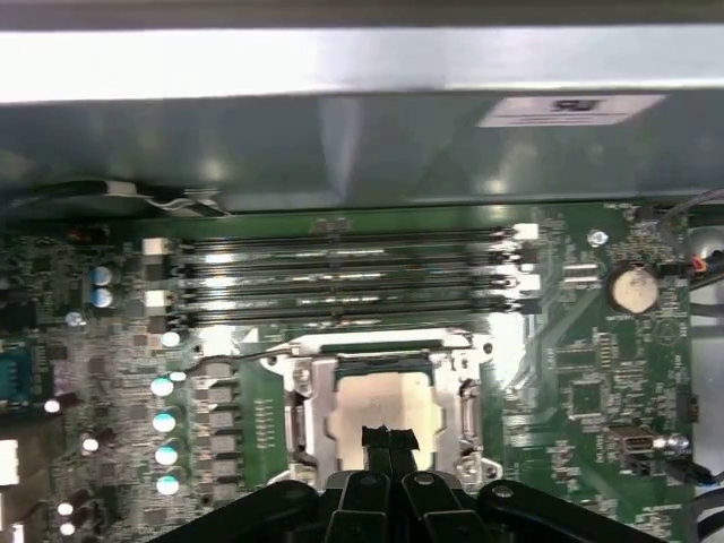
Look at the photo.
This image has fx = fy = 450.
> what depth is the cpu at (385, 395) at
0.191 m
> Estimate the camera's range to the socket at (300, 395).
0.193 m
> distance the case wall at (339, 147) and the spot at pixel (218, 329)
0.114 m
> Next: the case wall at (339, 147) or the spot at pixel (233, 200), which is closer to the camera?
the case wall at (339, 147)
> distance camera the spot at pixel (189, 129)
0.101 m
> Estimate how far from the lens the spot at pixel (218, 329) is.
0.195 m
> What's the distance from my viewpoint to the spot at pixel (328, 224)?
0.196 m
